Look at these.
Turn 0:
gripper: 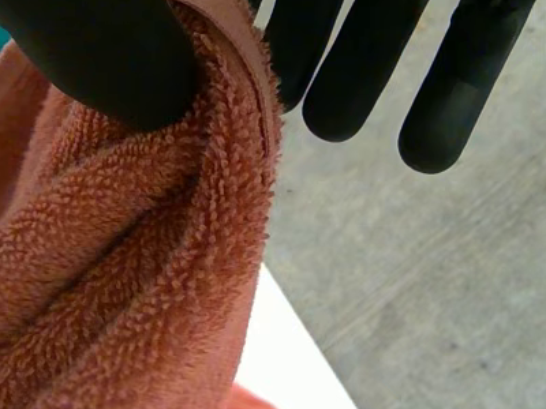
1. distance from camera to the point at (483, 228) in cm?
67.2cm
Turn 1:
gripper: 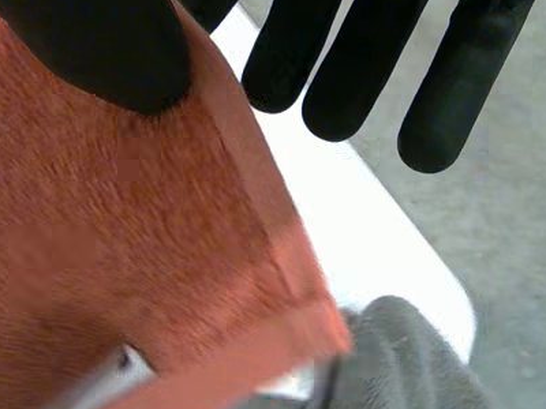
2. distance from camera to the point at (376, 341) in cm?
35.2cm
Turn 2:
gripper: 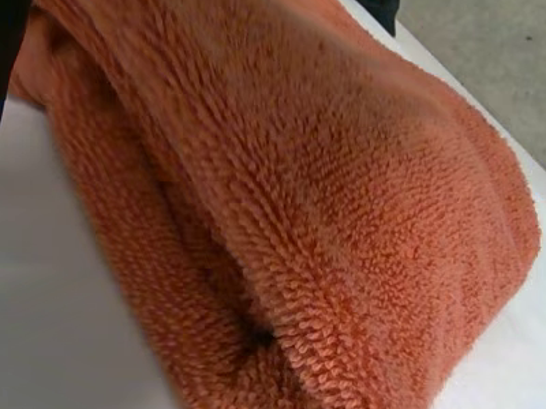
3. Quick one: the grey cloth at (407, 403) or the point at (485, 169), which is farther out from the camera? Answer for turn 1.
the point at (485, 169)
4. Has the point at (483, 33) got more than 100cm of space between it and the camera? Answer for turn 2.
no
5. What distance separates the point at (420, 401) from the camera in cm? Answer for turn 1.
34.0cm
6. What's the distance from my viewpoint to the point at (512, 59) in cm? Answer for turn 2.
68.5cm
